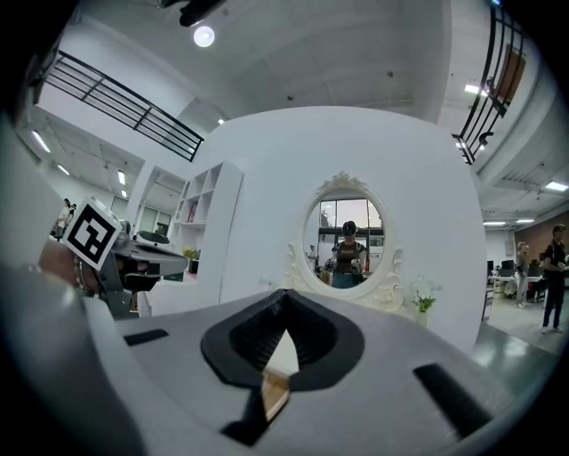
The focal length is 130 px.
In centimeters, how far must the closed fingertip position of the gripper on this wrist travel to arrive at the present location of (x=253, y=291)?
91.7

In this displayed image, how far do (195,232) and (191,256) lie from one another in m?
0.500

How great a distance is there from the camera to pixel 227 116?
4077 millimetres

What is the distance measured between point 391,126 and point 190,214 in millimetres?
2160

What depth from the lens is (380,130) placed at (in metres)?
0.732

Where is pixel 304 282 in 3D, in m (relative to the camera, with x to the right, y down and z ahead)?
(0.099, 0.330, 0.711)

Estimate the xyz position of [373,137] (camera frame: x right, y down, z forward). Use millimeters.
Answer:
(609, -604, 745)

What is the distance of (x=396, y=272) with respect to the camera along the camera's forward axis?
508 millimetres

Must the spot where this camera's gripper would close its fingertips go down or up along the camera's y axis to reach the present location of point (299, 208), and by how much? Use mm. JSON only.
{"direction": "up", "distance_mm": 153}

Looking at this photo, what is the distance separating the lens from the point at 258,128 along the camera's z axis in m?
1.522

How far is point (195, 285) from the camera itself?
34.12 inches

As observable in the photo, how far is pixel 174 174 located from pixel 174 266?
3.242 metres

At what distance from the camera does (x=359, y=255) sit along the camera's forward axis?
25.63 inches

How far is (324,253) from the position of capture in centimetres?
74.6

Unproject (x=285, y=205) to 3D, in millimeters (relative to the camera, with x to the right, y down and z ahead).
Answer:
(-8, -132, 941)

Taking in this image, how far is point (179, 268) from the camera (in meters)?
0.178

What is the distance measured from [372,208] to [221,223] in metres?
1.157

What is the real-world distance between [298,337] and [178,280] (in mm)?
1179

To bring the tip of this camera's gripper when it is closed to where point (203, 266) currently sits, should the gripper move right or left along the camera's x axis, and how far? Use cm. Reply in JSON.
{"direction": "left", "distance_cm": 66.4}

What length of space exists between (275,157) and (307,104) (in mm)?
4463

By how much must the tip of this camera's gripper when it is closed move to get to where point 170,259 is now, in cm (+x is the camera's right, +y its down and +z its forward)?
(-17.5, 0.3, 6.0)

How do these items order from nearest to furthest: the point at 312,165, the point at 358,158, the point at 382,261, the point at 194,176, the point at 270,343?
1. the point at 270,343
2. the point at 382,261
3. the point at 358,158
4. the point at 312,165
5. the point at 194,176

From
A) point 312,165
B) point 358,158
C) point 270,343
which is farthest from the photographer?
point 312,165

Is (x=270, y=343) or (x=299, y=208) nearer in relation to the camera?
(x=270, y=343)

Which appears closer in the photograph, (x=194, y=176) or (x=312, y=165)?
(x=312, y=165)

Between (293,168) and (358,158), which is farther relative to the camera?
(293,168)

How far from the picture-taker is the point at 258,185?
45.80 inches
